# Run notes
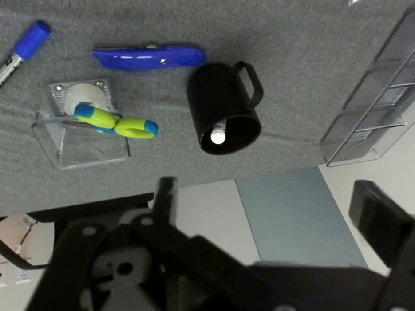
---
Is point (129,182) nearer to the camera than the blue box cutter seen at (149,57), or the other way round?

blue box cutter seen at (149,57)

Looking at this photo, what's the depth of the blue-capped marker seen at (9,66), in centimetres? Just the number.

37.2

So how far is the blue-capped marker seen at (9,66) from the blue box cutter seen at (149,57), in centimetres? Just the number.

15.8

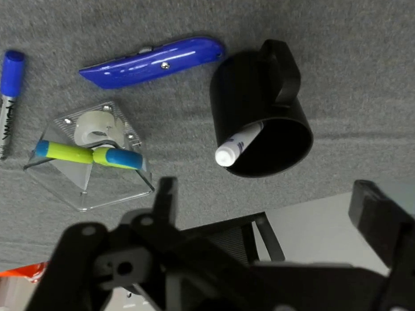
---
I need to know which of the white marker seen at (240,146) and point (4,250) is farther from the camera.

point (4,250)

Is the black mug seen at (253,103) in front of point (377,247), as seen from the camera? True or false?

False.

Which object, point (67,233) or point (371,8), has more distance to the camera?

point (371,8)

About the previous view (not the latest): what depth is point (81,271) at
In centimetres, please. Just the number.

8.8

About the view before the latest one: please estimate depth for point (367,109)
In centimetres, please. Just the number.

60.5

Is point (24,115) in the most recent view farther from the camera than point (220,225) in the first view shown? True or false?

False.

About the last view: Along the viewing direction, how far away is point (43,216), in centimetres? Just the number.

55.1

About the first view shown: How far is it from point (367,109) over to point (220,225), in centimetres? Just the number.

146.2

